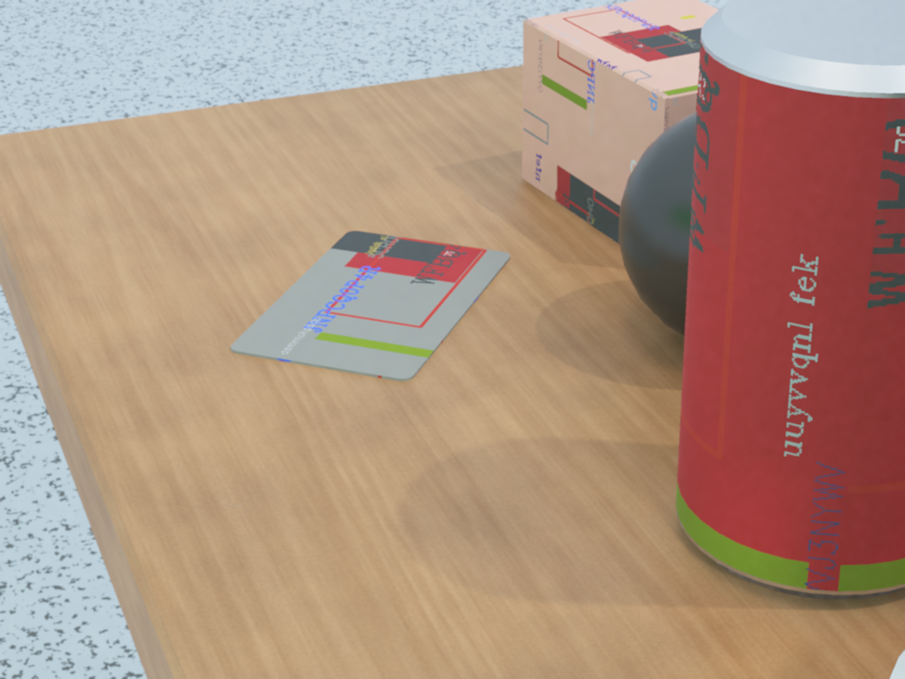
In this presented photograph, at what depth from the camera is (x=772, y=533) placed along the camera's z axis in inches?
15.88

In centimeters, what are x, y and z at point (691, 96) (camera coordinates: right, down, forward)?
(6.9, -7.0, 53.9)

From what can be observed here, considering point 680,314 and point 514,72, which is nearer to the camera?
point 680,314

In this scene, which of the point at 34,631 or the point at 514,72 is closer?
the point at 514,72

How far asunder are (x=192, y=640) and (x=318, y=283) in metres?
0.17

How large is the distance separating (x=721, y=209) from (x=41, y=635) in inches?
62.31

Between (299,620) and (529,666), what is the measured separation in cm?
5.2

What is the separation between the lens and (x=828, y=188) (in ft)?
1.20

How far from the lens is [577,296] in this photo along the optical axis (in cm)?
54.7

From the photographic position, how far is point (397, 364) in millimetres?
509

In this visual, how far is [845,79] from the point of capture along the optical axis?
356mm

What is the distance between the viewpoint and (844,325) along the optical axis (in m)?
0.38

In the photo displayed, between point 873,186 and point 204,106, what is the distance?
2910 mm

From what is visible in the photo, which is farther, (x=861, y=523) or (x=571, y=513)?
(x=571, y=513)

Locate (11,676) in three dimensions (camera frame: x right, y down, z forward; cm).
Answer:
(-42.3, 32.3, 180.5)

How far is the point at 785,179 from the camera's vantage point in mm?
368

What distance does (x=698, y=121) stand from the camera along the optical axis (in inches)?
15.33
